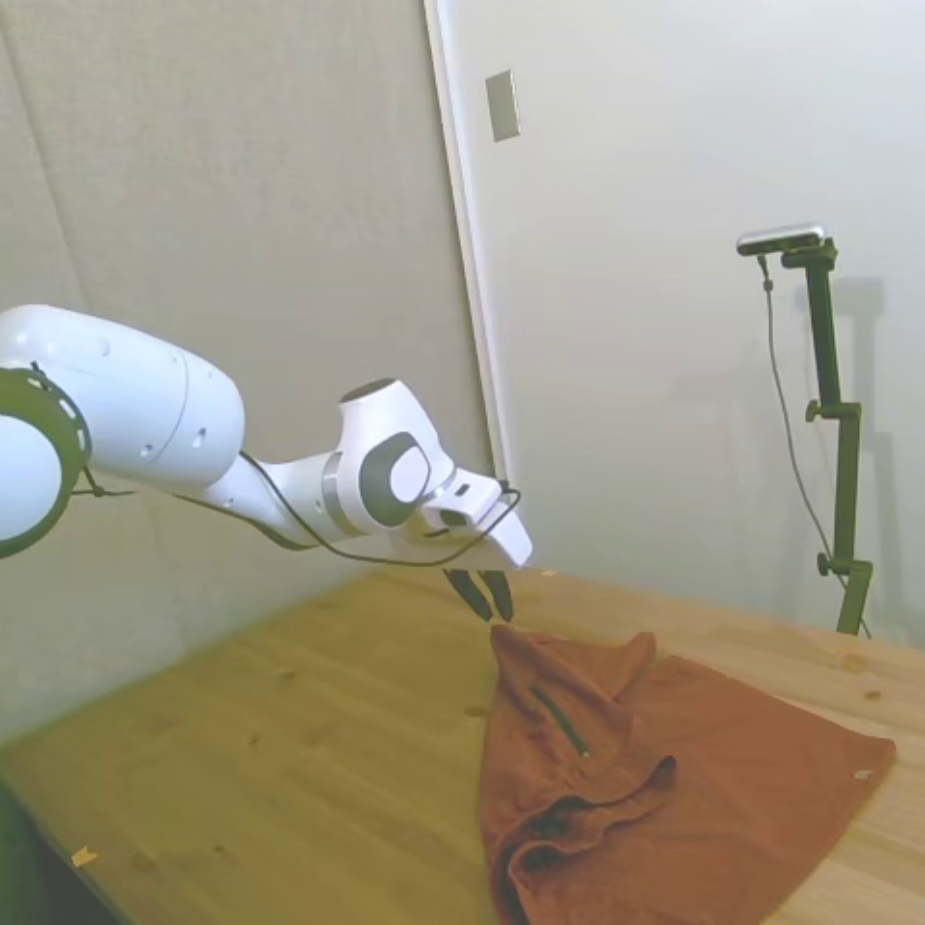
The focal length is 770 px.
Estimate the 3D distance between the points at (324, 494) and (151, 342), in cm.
25.3
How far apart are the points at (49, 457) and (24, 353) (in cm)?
10.0
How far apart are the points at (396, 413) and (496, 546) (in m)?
0.189
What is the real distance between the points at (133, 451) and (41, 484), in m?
0.123
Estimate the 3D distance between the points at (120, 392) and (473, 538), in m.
0.445
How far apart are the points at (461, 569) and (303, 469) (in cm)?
25.3
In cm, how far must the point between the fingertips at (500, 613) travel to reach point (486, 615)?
1.8
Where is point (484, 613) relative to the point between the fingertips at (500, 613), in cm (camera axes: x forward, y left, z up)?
-0.2, 2.0, 0.0
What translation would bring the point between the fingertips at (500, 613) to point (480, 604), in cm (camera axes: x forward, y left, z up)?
-0.7, 2.4, 1.4
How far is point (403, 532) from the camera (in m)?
0.952
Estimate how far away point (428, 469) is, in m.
0.822
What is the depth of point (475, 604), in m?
0.984
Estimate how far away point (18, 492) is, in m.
0.418
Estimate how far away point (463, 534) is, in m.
0.898
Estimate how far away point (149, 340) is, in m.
0.558
